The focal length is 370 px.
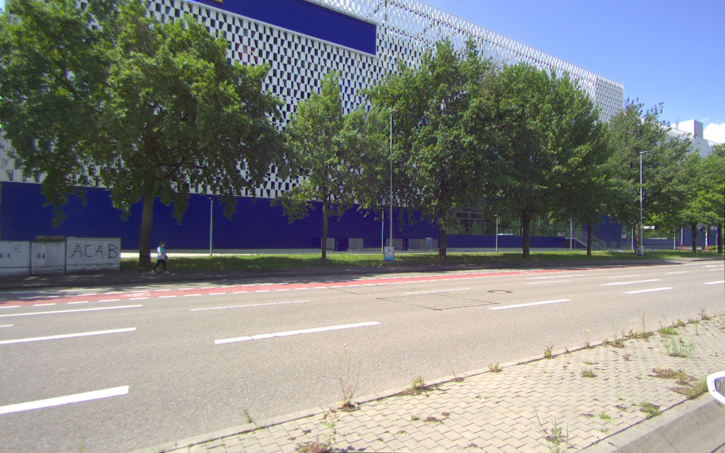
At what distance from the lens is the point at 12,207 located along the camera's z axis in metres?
26.7

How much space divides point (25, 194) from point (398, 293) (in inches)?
1208

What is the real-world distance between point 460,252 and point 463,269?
14.7 metres

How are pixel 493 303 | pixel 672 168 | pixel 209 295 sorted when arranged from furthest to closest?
pixel 672 168, pixel 209 295, pixel 493 303

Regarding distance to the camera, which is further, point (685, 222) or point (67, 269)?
point (685, 222)

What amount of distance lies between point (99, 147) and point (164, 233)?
12.8 meters

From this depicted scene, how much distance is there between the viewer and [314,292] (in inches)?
443

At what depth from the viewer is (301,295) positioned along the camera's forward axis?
1061cm

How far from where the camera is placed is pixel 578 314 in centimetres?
743

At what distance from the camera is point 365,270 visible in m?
20.7

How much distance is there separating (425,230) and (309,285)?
34110mm

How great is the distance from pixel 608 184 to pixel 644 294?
27.6 m

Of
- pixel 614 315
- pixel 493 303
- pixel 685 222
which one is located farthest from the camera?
pixel 685 222

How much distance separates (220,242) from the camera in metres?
33.9

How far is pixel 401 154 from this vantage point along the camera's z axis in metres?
29.2

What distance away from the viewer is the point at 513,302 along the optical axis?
29.7 feet

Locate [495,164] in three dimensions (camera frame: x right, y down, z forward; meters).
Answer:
(8.90, -4.23, 25.39)

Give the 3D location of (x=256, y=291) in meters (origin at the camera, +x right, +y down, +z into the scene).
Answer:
(-3.39, 1.86, 11.53)

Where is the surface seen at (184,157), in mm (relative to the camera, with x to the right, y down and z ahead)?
(-9999, -3798, 20495)

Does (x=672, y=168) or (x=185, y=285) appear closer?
(x=185, y=285)

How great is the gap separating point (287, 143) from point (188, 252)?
42.7 ft

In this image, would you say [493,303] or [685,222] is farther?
[685,222]

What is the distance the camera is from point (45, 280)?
14.2 meters
